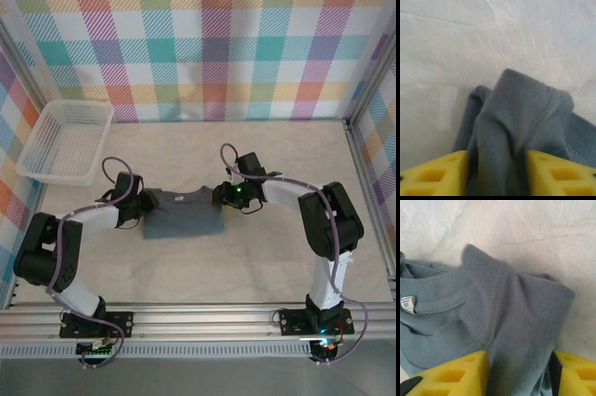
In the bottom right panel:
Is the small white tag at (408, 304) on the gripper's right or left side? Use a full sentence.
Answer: The small white tag at (408, 304) is positioned to the gripper's left.
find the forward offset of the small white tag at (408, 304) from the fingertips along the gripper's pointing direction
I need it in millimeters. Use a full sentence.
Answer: Along the gripper's pointing direction, the small white tag at (408, 304) lies ahead of the fingertips by 61 millimeters.
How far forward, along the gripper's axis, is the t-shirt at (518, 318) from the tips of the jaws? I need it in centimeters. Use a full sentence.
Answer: Ignoring sideways offset, the t-shirt at (518, 318) is ahead of the fingertips along the gripper's pointing direction by 0.7 centimeters.
